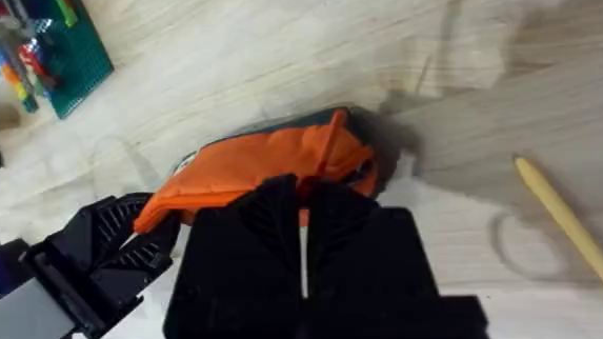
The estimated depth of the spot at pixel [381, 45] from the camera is 259 millimetres.
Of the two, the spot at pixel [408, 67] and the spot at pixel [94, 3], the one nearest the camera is the spot at pixel [408, 67].
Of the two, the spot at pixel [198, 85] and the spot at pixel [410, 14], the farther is the spot at pixel [198, 85].
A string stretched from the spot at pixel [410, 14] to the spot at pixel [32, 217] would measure 744 millimetres.
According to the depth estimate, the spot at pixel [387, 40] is 256 millimetres from the camera.
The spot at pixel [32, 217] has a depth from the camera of 698 millimetres.
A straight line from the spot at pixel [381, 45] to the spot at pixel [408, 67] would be 24 millimetres long.
